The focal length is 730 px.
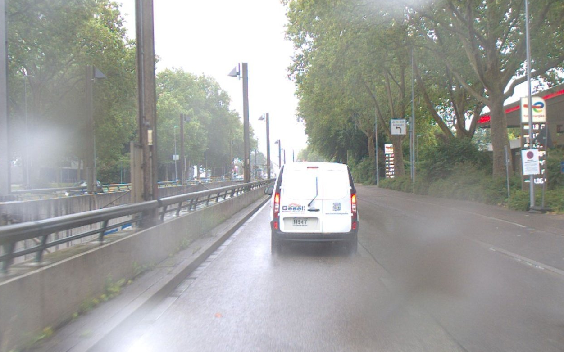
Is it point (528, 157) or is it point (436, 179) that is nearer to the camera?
point (528, 157)

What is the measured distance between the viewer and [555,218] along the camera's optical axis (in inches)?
870

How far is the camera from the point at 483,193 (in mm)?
32206

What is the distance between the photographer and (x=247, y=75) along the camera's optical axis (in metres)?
36.5

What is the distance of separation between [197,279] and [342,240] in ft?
10.8

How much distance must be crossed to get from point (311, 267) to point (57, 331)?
6.79 m

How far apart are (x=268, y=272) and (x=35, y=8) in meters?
34.8

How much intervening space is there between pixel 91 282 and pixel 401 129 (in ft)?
168

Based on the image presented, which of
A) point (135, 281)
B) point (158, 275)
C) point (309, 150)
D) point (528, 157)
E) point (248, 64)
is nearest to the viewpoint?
point (135, 281)

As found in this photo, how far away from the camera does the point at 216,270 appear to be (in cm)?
1212

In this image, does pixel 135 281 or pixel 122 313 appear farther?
pixel 135 281

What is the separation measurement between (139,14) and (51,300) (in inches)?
258

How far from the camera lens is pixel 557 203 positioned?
81.3ft

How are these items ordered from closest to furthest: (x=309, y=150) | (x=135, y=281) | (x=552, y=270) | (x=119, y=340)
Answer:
(x=119, y=340) < (x=135, y=281) < (x=552, y=270) < (x=309, y=150)

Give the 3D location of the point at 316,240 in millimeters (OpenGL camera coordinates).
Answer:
(657, -1138, -13566)

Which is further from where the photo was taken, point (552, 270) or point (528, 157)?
point (528, 157)

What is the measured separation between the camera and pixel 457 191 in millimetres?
36766

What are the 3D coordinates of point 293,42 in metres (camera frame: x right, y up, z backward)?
(1.13, 12.07, -68.96)

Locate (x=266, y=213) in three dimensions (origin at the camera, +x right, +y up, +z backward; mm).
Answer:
(-277, -663, -13616)

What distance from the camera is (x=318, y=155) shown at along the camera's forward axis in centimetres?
1375

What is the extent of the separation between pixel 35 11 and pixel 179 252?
33.9m

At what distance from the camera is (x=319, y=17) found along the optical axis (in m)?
33.4

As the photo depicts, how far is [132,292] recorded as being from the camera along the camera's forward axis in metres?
9.08
